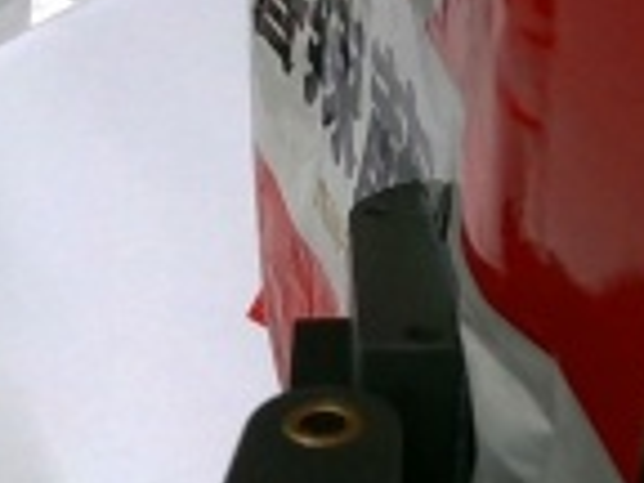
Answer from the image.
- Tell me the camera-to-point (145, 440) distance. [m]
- around 0.342 m
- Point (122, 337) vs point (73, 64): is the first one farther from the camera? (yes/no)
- no
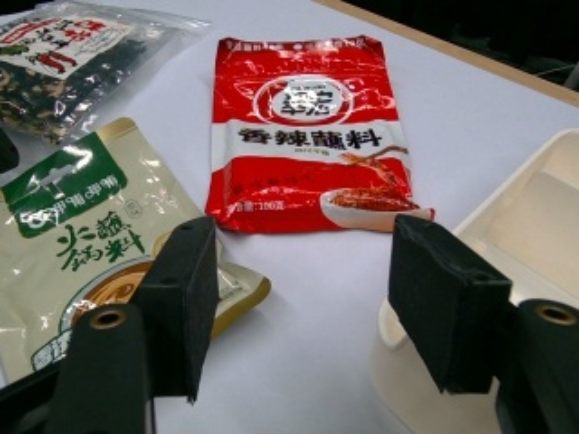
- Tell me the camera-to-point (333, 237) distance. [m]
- around 0.254 m
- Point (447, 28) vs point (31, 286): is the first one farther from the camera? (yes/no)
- yes
